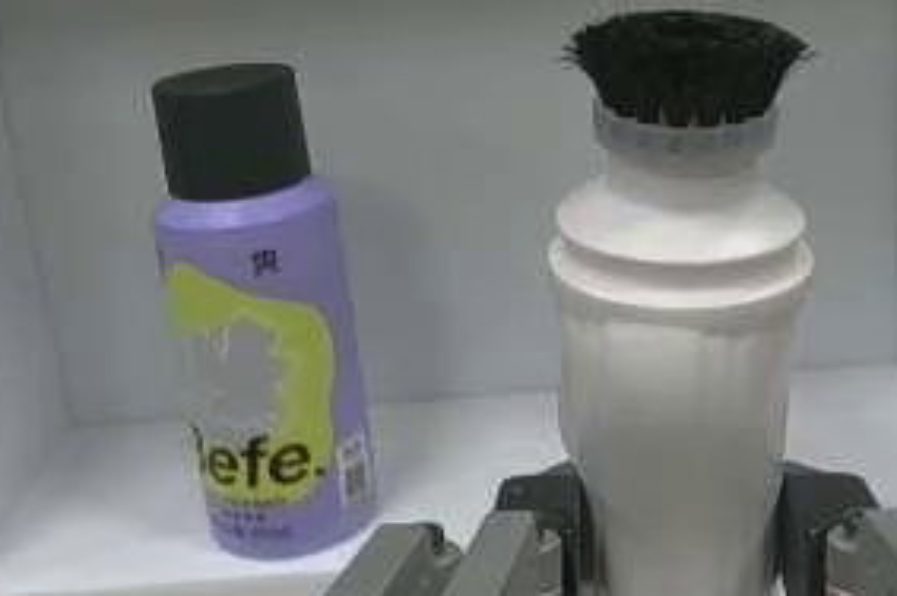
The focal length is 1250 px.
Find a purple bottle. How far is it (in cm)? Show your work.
Location: (248, 239)
Opposite edges: (221, 69), (297, 551)
Size in the image = √((297 − 221)² + (551 − 69)²) = 488 px
Real size ≈ 12.3 cm
Depth = focal length × real size ÷ size in the image = 1250 × 12.3 ÷ 488 = 31.5 cm
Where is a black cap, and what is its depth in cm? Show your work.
Location: (236, 144)
Opposite edges: (164, 144), (298, 120)
Size in the image = √((298 − 164)² + (144 − 120)²) = 136 px
Real size ≈ 3.2 cm
Depth = focal length × real size ÷ size in the image = 1250 × 3.2 ÷ 136 = 29.4 cm
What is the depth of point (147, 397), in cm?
39.8
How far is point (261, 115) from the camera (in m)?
0.297
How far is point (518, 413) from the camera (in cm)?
39.2
